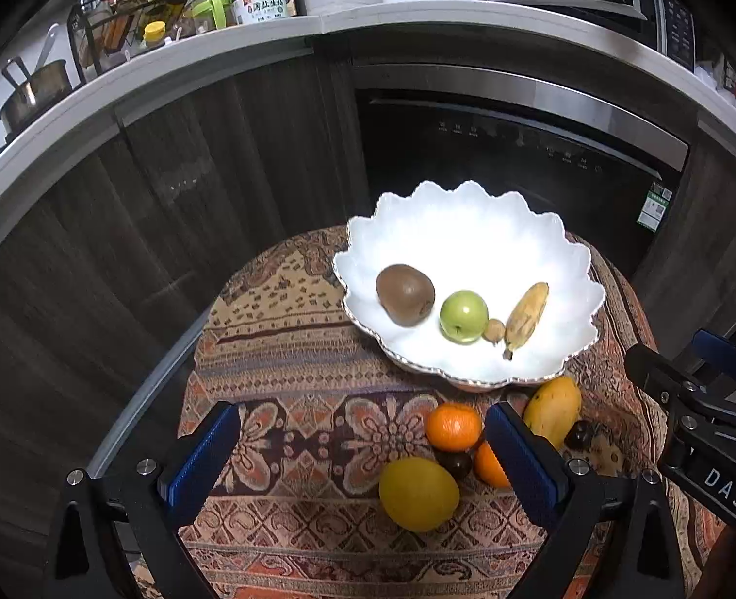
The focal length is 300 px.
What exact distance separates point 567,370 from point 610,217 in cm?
31.9

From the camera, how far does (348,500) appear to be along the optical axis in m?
0.205

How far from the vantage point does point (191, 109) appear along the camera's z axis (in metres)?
0.283

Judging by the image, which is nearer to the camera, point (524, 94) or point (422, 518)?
point (422, 518)

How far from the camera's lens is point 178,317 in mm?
391

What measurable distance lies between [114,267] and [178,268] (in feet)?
0.338

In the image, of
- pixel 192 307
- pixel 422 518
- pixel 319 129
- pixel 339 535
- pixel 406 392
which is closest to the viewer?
pixel 422 518

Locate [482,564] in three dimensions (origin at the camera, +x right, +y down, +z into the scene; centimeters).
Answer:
(9.3, 20.7, 15.3)

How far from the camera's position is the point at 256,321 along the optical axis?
343 millimetres

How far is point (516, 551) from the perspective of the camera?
155mm

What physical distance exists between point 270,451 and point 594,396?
12.75 inches

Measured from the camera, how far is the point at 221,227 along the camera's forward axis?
41.1 centimetres

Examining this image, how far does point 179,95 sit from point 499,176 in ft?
1.674

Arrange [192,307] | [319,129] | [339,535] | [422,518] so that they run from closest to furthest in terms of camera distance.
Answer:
1. [422,518]
2. [339,535]
3. [192,307]
4. [319,129]

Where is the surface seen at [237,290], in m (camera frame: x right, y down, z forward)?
(-0.174, -0.013, 0.376)

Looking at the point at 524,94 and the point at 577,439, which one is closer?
the point at 577,439

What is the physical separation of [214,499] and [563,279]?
43.5cm

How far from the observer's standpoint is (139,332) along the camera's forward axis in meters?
0.333

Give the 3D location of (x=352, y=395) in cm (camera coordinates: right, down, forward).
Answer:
(-1.5, 9.0, 27.3)

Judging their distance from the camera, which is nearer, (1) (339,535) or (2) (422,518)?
(2) (422,518)

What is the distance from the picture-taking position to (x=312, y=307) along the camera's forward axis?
347 millimetres

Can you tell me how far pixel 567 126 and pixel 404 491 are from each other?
1.671 ft

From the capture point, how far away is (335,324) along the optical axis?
0.329 meters
